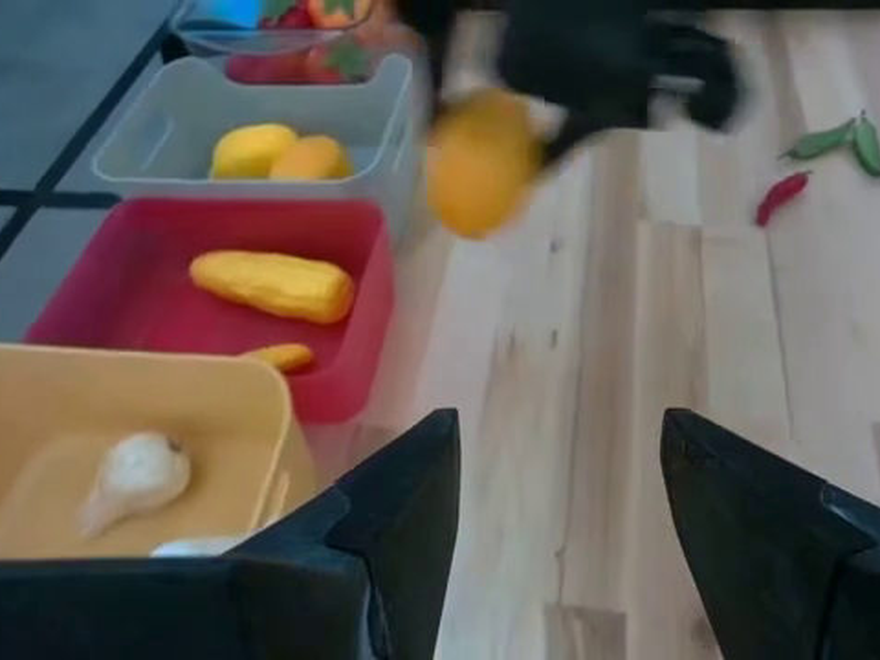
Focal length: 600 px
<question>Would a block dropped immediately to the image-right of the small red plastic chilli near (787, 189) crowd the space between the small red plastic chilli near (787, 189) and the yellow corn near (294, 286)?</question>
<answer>no</answer>
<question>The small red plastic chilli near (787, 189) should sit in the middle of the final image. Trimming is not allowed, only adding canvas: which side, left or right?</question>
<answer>right</answer>
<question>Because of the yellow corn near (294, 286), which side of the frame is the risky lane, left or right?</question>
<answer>left</answer>
